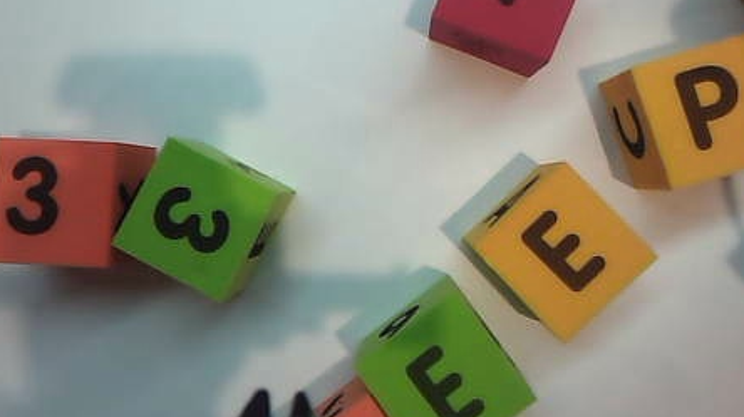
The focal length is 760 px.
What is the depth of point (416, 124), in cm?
35.2
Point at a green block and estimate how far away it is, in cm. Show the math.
Pixel: (201, 216)
Edges: (172, 275), (233, 159)
Size in pixels = sqrt((233 - 172)^2 + (275 - 159)^2) = 131 px
Actual size: about 5.2 cm
Depth = focal length * actual size / size in pixels = 760 * 5.2 / 131 = 30.2 cm
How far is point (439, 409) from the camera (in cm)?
29.2
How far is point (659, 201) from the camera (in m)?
0.341
